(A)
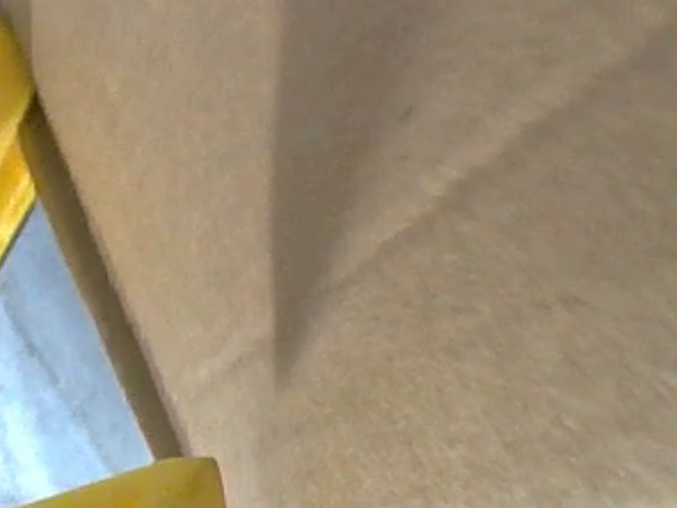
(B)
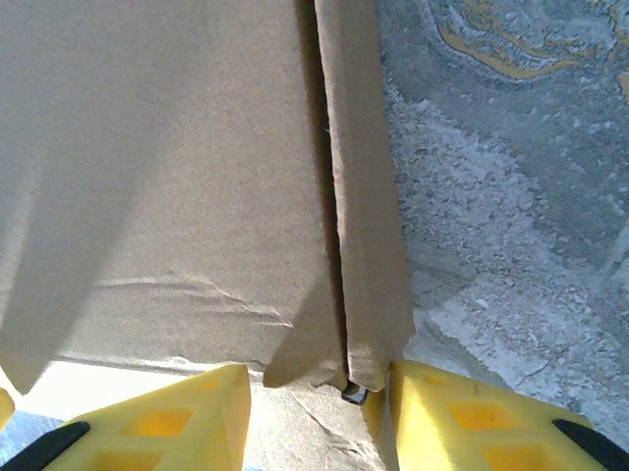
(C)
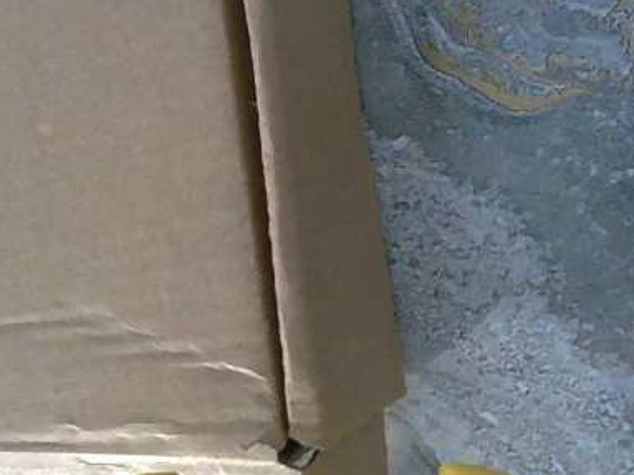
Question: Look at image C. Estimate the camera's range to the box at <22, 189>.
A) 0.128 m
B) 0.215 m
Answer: A

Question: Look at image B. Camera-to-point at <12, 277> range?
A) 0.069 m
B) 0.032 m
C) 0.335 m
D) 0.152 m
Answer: D

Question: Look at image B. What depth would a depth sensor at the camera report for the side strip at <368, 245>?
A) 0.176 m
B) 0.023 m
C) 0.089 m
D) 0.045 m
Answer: C

